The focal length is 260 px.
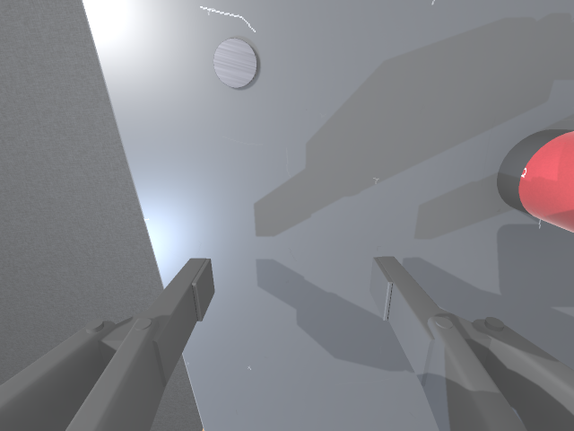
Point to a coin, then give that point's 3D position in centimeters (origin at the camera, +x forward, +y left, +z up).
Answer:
[235,63], at (12.4, 2.4, 7.1)

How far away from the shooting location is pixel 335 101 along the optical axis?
0.427 ft

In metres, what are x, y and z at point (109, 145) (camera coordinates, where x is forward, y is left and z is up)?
(0.979, 0.655, 0.257)

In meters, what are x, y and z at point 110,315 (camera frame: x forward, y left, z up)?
(1.247, 0.830, -0.471)

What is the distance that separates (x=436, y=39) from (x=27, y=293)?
5.691 ft

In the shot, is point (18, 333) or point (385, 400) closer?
point (385, 400)

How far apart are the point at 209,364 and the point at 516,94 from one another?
0.796ft

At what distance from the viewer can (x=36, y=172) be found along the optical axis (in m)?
1.026

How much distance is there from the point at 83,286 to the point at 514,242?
1.513 m

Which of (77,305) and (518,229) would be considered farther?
(77,305)

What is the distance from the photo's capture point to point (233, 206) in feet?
0.494

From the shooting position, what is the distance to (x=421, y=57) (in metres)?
0.122

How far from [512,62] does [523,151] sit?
0.041 meters

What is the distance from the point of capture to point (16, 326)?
1.292 metres

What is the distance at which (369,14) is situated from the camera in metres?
0.118

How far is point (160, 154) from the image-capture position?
142 mm

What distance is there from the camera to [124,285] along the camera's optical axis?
3.894ft
